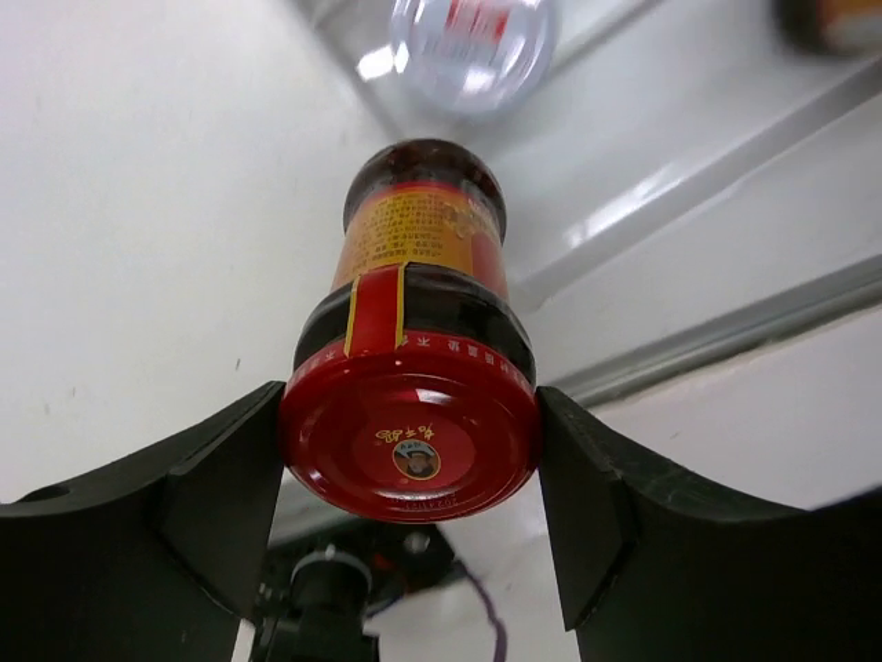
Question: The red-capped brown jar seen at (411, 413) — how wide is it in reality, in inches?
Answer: 2.2

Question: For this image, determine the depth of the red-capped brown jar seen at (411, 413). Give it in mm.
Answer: 125

